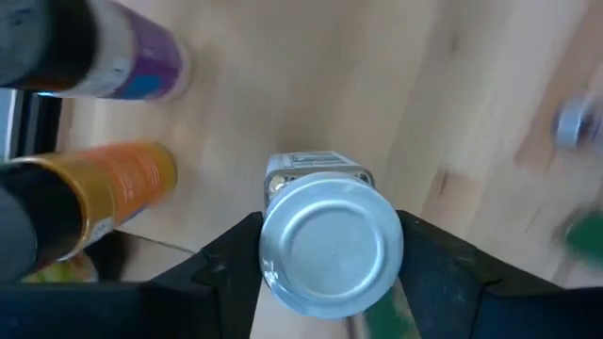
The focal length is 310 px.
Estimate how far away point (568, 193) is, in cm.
25.1
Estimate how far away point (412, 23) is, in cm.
19.1
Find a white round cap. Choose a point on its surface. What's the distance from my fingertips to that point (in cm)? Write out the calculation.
Where the fingertips would meet: pixel (331, 225), depth ≈ 11.0 cm
White round cap: pixel (332, 241), depth ≈ 9.0 cm
Forward = object depth − fingertip depth = 9.0 − 11.0 = -2.0 cm
Right of the fingertips ≈ -0.2 cm
Down from the fingertips ≈ 0.1 cm
Straight-line distance = √(forward² + right² + down²) = √((-2.0)² + (-0.2)² + 0.1²) = 2.0 cm
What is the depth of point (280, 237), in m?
0.09
